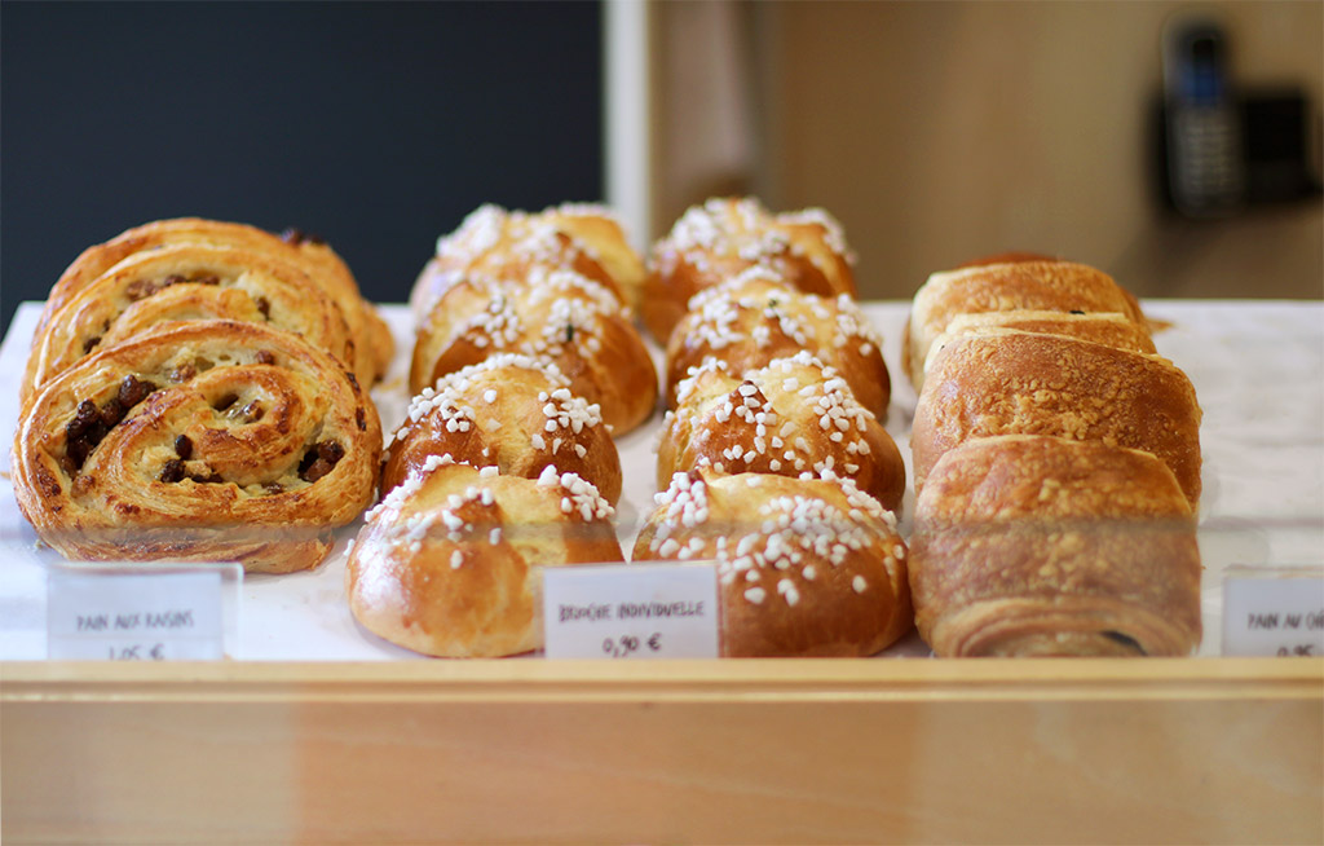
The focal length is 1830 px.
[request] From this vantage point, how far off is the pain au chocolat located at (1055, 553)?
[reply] around 563 mm
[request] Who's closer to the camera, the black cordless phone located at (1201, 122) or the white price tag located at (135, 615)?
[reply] the white price tag
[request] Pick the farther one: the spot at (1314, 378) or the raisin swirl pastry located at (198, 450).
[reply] the spot at (1314, 378)
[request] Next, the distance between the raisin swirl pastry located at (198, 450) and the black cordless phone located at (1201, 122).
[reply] around 876 mm
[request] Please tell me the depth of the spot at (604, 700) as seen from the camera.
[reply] around 533 mm
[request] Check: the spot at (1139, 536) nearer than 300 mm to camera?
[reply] nope
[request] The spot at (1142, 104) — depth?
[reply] around 1302 mm
